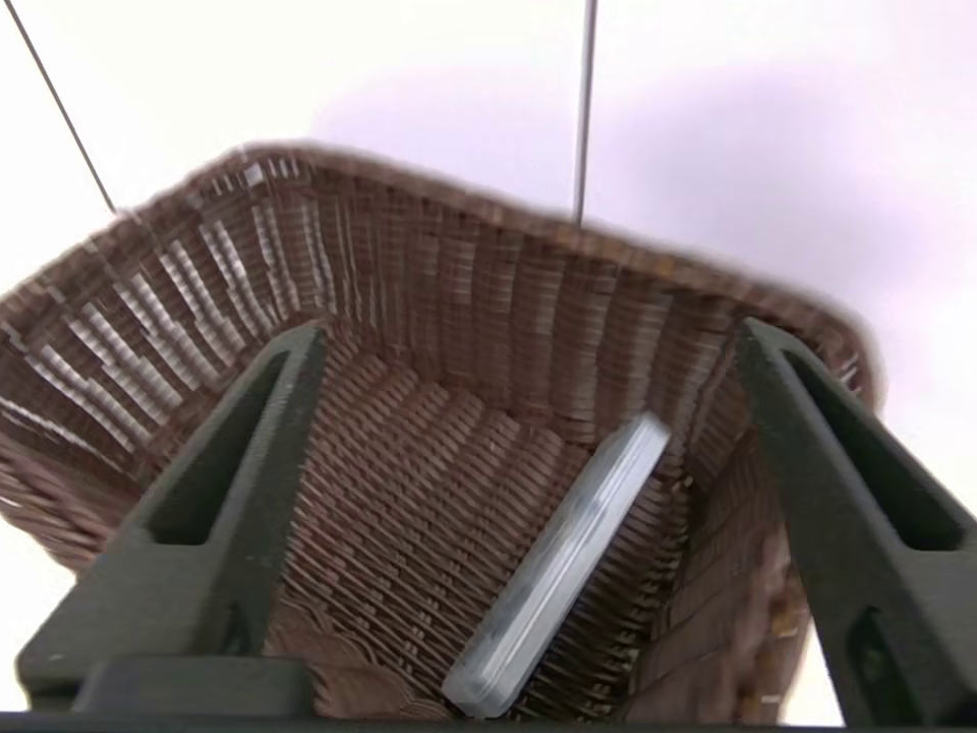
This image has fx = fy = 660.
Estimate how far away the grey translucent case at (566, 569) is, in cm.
24.8
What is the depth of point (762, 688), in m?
0.144
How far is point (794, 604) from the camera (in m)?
0.156
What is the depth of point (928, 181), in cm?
18.6
